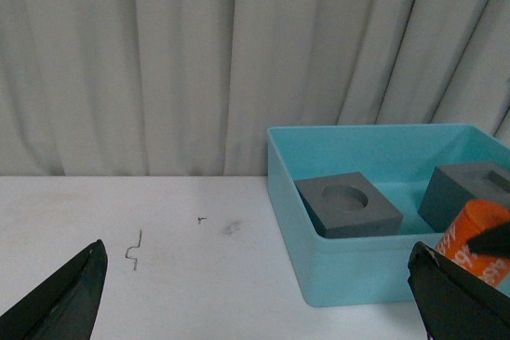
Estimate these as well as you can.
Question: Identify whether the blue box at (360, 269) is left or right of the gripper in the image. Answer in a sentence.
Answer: Aligning the TCP with the blue box at (360, 269) requires a shift to the right.

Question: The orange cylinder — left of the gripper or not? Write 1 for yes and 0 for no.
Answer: 0

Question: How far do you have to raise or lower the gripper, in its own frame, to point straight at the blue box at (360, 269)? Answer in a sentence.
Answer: In the gripper frame, the vertical correction needed to align with the blue box at (360, 269) is 0.194 meters down.

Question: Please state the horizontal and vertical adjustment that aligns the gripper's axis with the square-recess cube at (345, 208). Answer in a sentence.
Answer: The sideways and vertical offset from the gripper's axis to the square-recess cube at (345, 208) is 0.137 meters to the right and 0.179 meters down.

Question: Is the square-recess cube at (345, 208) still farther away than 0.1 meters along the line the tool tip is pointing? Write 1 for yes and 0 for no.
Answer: 1

